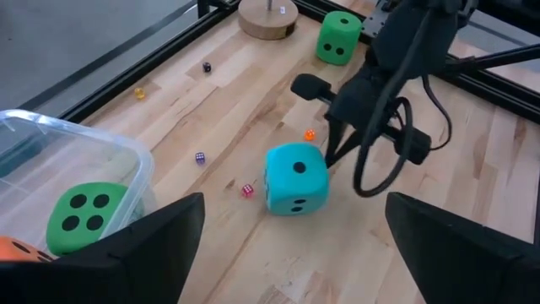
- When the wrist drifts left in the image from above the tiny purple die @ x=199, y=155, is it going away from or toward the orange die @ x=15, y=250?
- Toward.
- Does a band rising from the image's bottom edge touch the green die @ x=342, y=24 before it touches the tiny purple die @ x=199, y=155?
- No.
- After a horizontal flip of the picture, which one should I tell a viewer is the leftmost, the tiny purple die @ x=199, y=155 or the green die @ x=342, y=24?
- The green die.
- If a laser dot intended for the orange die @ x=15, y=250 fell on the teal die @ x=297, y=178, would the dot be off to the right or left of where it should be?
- Right.
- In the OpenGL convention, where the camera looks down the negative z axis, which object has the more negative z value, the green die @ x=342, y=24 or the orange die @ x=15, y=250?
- The green die.
